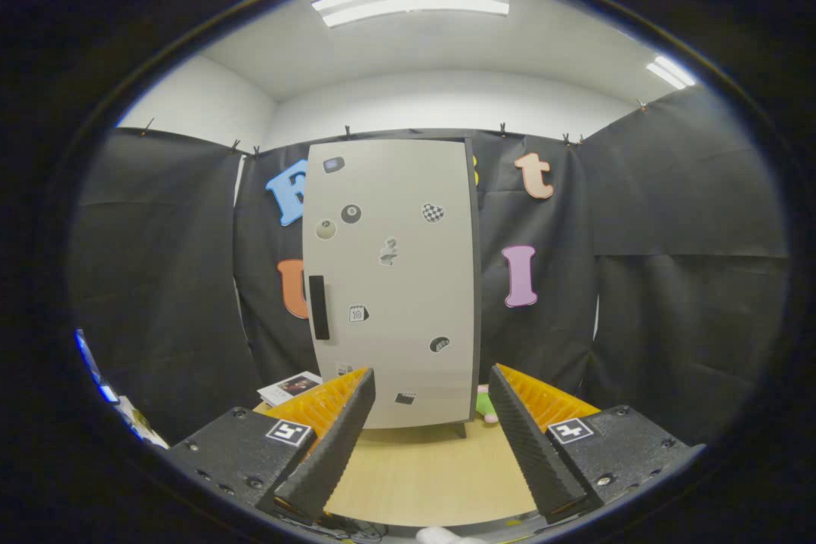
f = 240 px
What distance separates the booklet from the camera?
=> 0.687 meters
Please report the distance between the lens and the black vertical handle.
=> 0.357 meters
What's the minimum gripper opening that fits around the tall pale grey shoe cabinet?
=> 0.290 meters
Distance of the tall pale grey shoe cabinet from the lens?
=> 0.385 meters
